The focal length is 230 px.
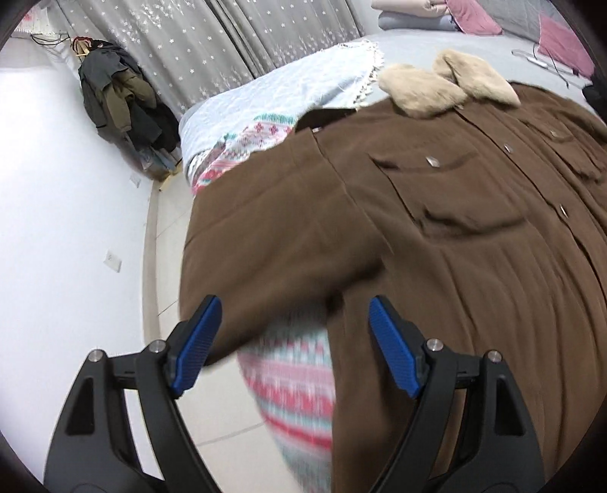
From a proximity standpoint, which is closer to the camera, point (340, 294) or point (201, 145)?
point (340, 294)

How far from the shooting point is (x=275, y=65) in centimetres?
155.6

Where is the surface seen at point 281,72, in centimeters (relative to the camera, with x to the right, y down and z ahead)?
(-6.0, -74.1, 83.4)

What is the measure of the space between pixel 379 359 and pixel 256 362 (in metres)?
0.095

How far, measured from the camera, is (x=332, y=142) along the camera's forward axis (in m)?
0.250

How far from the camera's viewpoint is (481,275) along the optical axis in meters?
0.119

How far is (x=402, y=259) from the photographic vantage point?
144mm

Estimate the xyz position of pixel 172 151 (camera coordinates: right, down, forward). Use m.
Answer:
(-0.971, -0.706, 1.580)

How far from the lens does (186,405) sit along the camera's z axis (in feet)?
1.899

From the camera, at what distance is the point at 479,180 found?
0.521 ft

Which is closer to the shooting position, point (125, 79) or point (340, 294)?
point (340, 294)

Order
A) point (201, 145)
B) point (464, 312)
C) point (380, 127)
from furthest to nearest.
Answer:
1. point (201, 145)
2. point (380, 127)
3. point (464, 312)

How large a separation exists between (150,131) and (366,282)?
180.5 cm

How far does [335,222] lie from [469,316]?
0.359 ft

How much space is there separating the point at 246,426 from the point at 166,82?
78.42 inches

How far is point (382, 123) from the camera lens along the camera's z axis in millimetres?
252

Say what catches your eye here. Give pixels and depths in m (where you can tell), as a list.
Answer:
- beige fur collar [448, 85]: 0.237 m
- white wall [57, 209]
- large brown coat [436, 235]: 0.149 m
- rack [121, 102]: 1.030 m

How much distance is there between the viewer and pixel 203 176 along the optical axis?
0.384 meters
